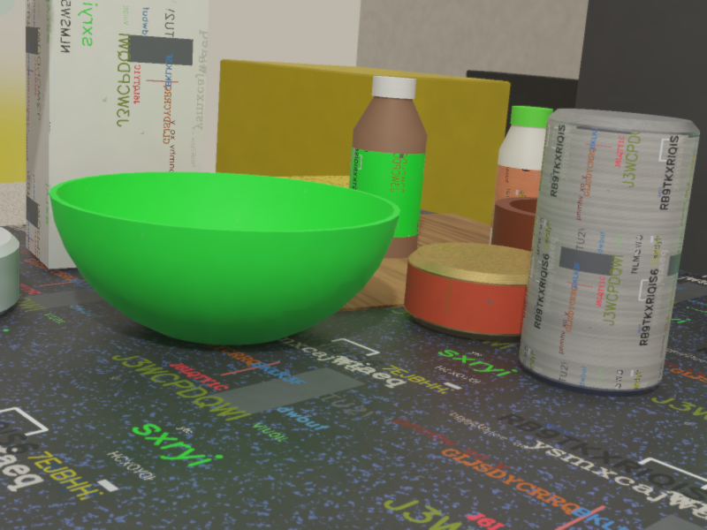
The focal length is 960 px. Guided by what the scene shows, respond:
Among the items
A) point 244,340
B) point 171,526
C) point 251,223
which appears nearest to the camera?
point 171,526

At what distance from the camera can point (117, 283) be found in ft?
1.367

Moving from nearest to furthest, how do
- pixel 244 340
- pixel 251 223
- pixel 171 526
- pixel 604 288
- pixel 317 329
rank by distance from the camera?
pixel 171 526
pixel 604 288
pixel 244 340
pixel 317 329
pixel 251 223

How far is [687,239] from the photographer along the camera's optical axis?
1073 millimetres

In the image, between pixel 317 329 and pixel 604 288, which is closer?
pixel 604 288

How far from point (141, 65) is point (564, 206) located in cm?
27.6

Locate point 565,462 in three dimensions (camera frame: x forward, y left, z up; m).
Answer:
(0.352, -0.078, -0.073)

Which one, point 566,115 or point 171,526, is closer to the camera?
point 171,526

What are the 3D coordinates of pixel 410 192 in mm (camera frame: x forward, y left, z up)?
(658, -39, 50)

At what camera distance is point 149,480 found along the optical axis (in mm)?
313

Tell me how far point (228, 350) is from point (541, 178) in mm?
164

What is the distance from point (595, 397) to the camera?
1.385ft

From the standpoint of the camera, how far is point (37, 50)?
55.8 cm

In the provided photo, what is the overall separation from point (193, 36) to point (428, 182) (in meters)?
1.490

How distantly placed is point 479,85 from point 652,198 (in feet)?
5.684

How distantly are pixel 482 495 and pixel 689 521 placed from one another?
0.221ft

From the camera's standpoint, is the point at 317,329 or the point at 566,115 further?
the point at 317,329

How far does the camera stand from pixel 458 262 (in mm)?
501

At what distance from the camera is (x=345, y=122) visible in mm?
1932

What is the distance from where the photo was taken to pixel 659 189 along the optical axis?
40.2 cm

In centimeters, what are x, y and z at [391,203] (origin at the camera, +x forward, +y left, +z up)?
(48.9, -1.9, 3.1)

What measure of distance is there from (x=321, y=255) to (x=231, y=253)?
40 mm

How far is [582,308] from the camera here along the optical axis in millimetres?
415
